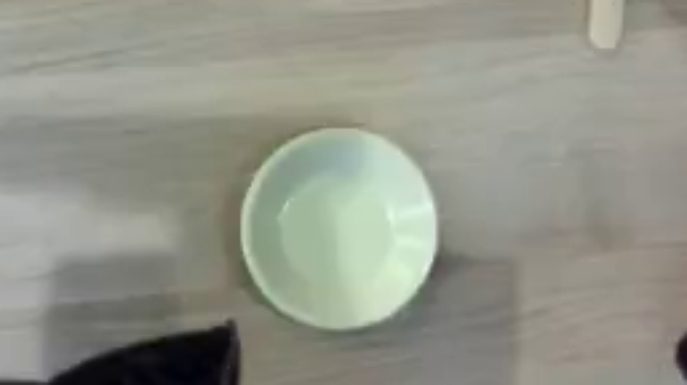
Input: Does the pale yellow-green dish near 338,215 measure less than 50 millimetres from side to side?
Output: no
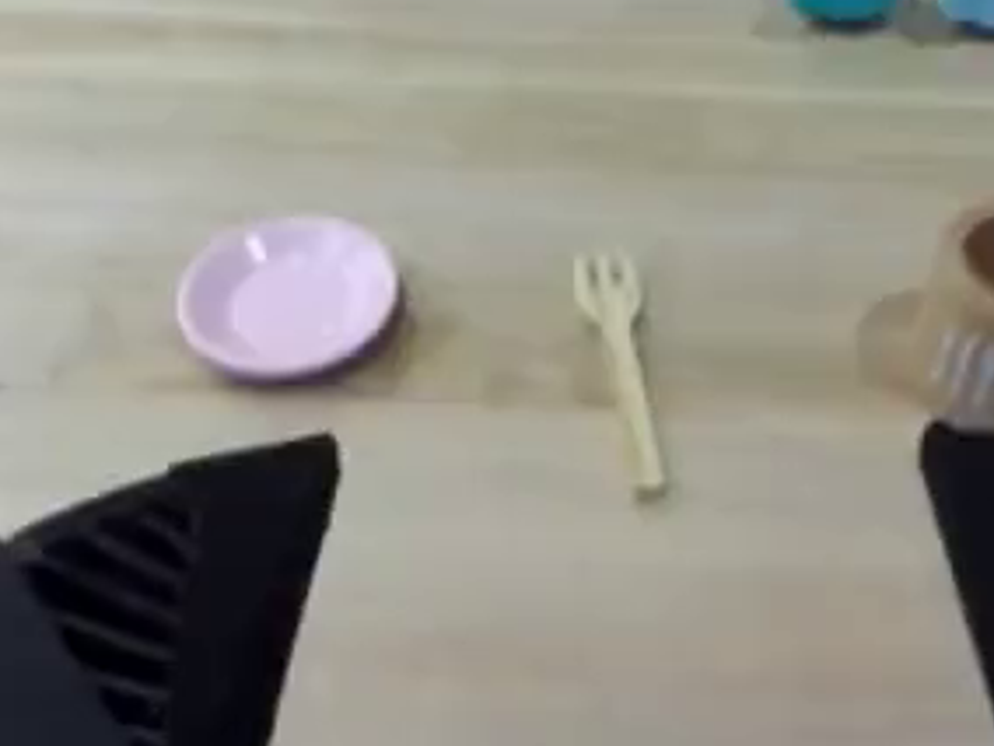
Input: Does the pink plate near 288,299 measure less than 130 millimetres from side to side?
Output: yes
